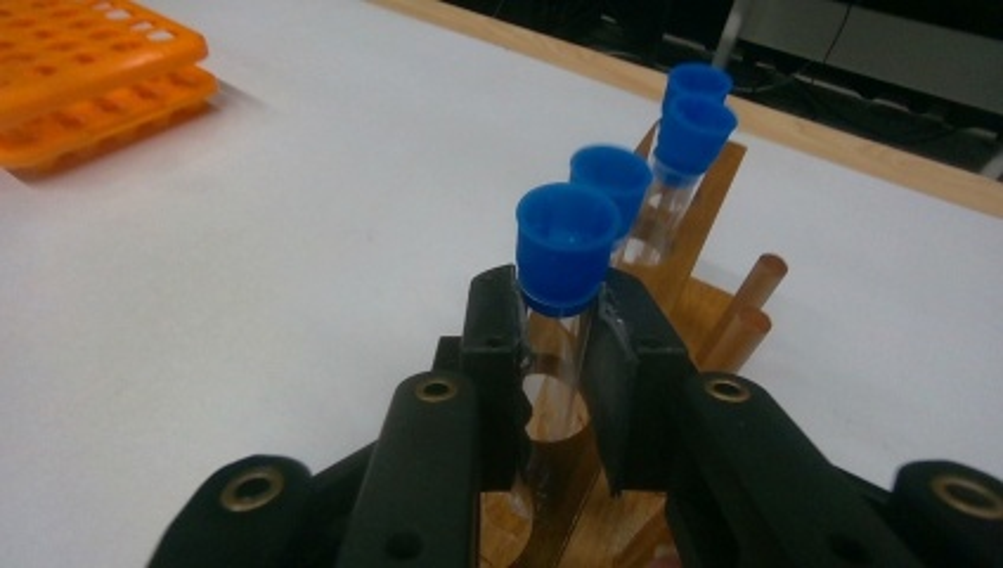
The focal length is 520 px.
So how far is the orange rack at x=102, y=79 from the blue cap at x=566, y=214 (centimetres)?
31.1cm.

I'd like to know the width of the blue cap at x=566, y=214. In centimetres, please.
1.3cm.

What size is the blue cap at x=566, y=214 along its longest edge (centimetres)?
2.0cm.

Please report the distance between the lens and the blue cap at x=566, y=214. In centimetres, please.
7.6cm.

